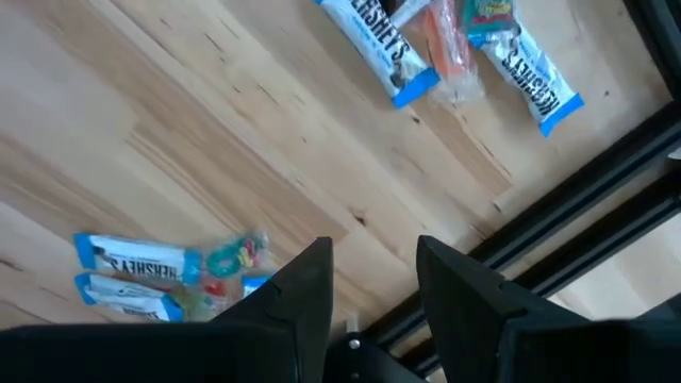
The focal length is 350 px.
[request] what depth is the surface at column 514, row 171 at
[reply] 26.8 cm
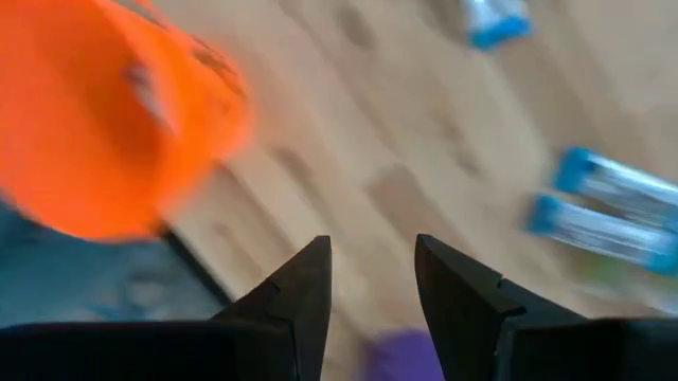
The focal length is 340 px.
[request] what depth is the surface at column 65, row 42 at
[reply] 19.7 cm
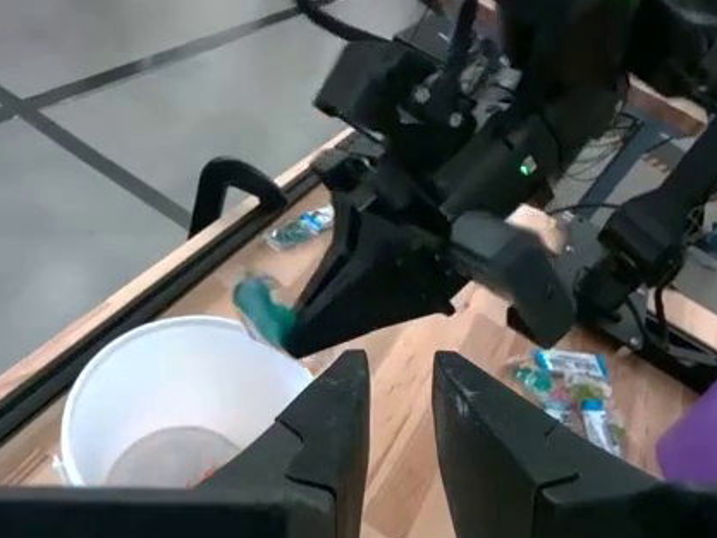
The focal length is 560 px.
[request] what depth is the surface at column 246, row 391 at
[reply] 39.6 cm
